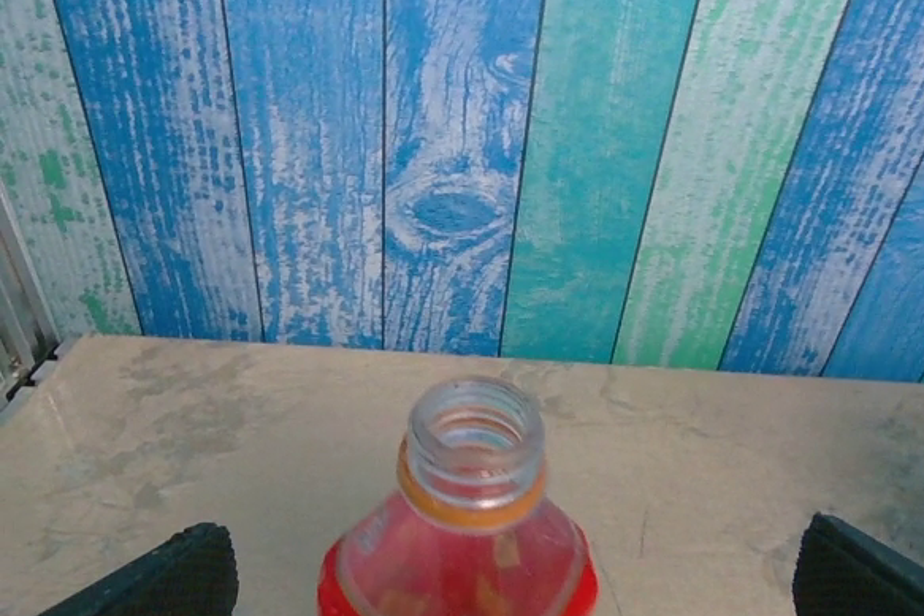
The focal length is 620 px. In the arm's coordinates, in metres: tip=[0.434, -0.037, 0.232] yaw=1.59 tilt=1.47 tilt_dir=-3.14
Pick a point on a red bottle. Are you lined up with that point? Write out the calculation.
Red bottle: at (462, 594)
Going straight down, the gripper lands: below the image
Offset right in the image ≈ -0.007 m
Offset up in the image ≈ 0.017 m
Image right, in the arm's axes = (cos(yaw), sin(yaw)) = (cos(1.59), sin(1.59)) = (-0.019, 1.000)
Image up, in the arm's axes = (-sin(yaw), cos(yaw)) = (-1.000, -0.019)
Move = offset right × image right + offset up × image up = -0.007 × (-0.019, 1.000) + 0.017 × (-1.000, -0.019) = (-0.017, -0.007) m
Target = tip + move = (0.434, -0.037) + (-0.017, -0.007) = (0.417, -0.044) m
Distance to move = √((-0.017)² + (-0.007)²) = 0.018 m
Lined up (within 0.02 m)? 0.018 < 0.02, so yes
